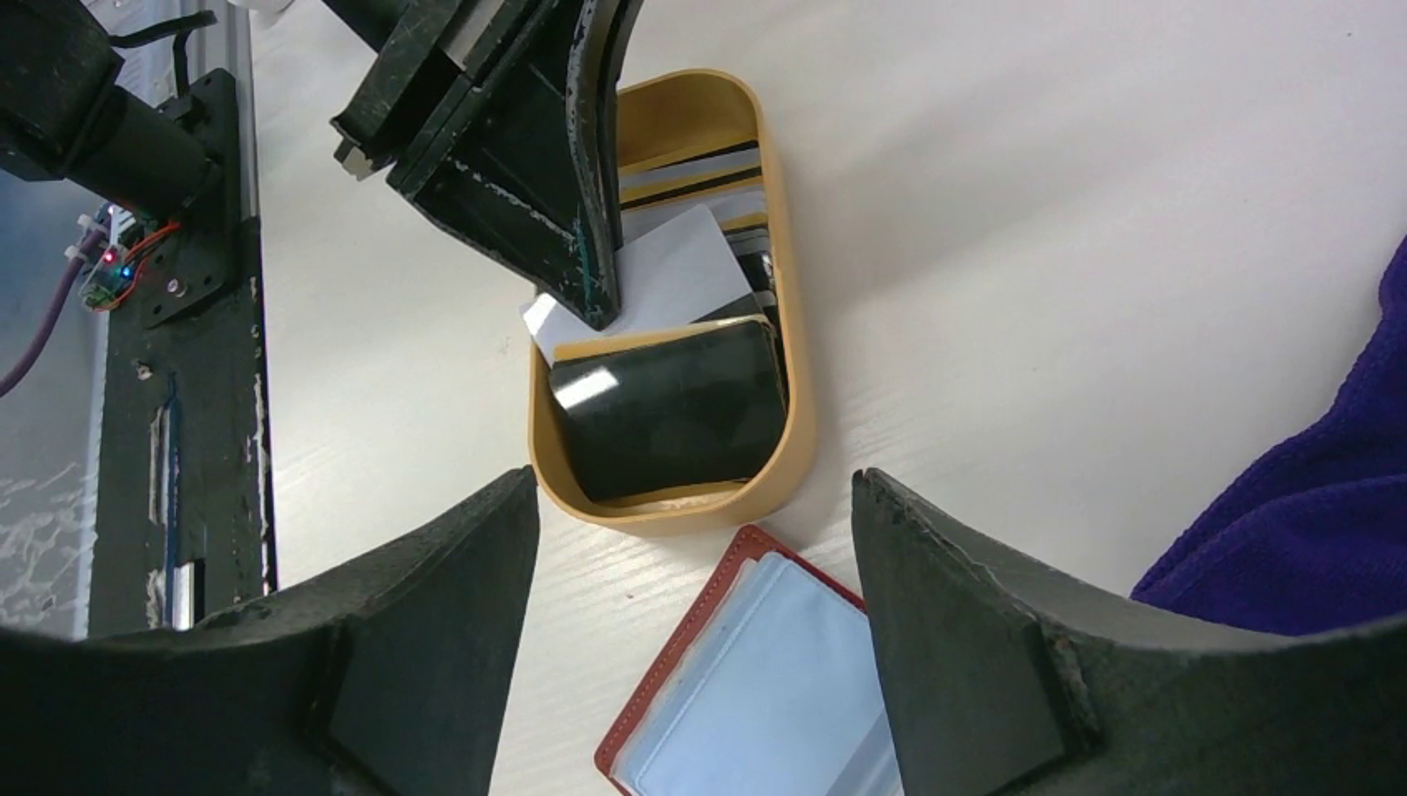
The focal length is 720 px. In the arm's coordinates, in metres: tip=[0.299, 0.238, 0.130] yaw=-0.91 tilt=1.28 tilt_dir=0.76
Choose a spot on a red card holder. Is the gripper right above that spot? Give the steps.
Red card holder: pixel (749, 546)
Going straight down, the gripper lands at: (799, 561)
Offset right in the picture ≈ -0.019 m
Offset up in the picture ≈ 0.008 m
Picture right, in the arm's axes = (cos(yaw), sin(yaw)) = (cos(-0.91), sin(-0.91)) = (0.614, -0.790)
Picture up, in the arm's axes = (-sin(yaw), cos(yaw)) = (0.790, 0.614)
Move = offset right · picture right + offset up · picture up = -0.019 · (0.614, -0.790) + 0.008 · (0.790, 0.614) = (-0.005, 0.020) m
New position = tip + move = (0.299, 0.238) + (-0.005, 0.020) = (0.294, 0.258) m
Length of the move = √((-0.005)² + 0.020²) = 0.021 m
Lined up (within 0.02 m)? 0.021 ≥ 0.02, so no
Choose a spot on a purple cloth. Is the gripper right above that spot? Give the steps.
Purple cloth: pixel (1286, 563)
Going straight down, the gripper lands at: (799, 561)
Offset right in the picture ≈ 0.137 m
Offset up in the picture ≈ -0.011 m
Picture right, in the arm's axes = (cos(yaw), sin(yaw)) = (cos(-0.91), sin(-0.91)) = (0.614, -0.790)
Picture up, in the arm's axes = (-sin(yaw), cos(yaw)) = (0.790, 0.614)
Move = offset right · picture right + offset up · picture up = 0.137 · (0.614, -0.790) + (-0.011) · (0.790, 0.614) = (0.075, -0.115) m
New position = tip + move = (0.299, 0.238) + (0.075, -0.115) = (0.374, 0.123) m
Length of the move = √(0.075² + (-0.115)²) = 0.137 m
Lined up (within 0.02 m)? 0.137 ≥ 0.02, so no
